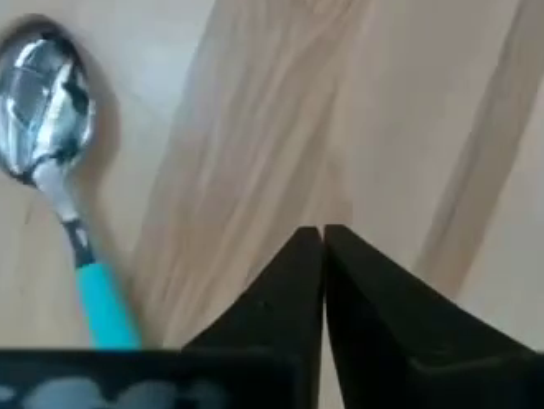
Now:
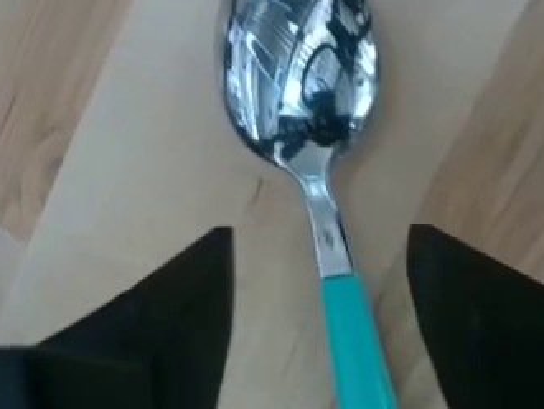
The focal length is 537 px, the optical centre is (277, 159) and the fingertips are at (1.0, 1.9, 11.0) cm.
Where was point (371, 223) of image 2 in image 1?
[113, 222]
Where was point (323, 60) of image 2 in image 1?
[65, 112]
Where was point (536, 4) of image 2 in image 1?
[202, 49]
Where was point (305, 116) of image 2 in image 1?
[53, 151]
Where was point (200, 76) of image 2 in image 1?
out of view
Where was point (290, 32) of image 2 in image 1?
[43, 94]
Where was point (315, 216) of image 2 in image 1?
[66, 223]
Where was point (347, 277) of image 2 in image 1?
[92, 263]
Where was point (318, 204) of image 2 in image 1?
[67, 213]
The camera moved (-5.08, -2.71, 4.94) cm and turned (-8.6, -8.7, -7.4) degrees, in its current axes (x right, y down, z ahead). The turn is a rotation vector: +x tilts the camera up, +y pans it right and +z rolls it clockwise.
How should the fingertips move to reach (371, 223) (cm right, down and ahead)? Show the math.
In image 1: (113, 222)
Lens distortion: small
Without the rotation = (113, 222) rotated by (8.6, 8.7, 7.4) degrees = (198, 125)
Shift in x = 198 - 371 = -173 px
Pixels from centre = 198 - 277 = -79 px
Depth = (focal length * move right - pixels from centre * move ahead) / shift = (537 * (-5.08) - (-79) * 4.94) / (-173) = (-2727.96 - (-390.26)) / (-173) = -2337.7 / (-173) = 13.5 cm
Right of the camera = (x - centre x) * depth / focal length = (371 - 277) * 13.5 / 537 = 2.4 cm
Down from the camera = (y - centre y) * depth / focal length = (223 - 159) * 13.5 / 537 = 1.6 cm
From the fingertips = (right, down, depth) - fingertips = (2.4, 1.6, 13.5) - (1.0, 1.9, 11.0) = (1.4, -0.3, 2.5) cm
Would closing now pinch that exact spot? no
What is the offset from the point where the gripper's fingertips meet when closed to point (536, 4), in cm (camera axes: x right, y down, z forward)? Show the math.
In image 1: (202, 49)
Lens distortion: small
Without the rotation = (202, 49) rotated by (8.6, 8.7, 7.4) degrees = (303, -41)
Shift in x = 303 - 536 = -233 px
Pixels from centre = 303 - 277 = 26 px
Depth = (focal length * move right - pixels from centre * move ahead) / shift = (537 * (-5.08) - 26 * 4.94) / (-233) = (-2727.96 - 128.44) / (-233) = -2856.4 / (-233) = 12.3 cm
Right of the camera = (x - centre x) * depth / focal length = (536 - 277) * 12.3 / 537 = 5.9 cm
Down from the camera = (y - centre y) * depth / focal length = (4 - 159) * 12.3 / 537 = -3.6 cm
From the fingertips = (right, down, depth) - fingertips = (5.9, -3.6, 12.3) - (1.0, 1.9, 11.0) = (4.9, -5.5, 1.3) cm
Would closing now pinch that exact spot? no
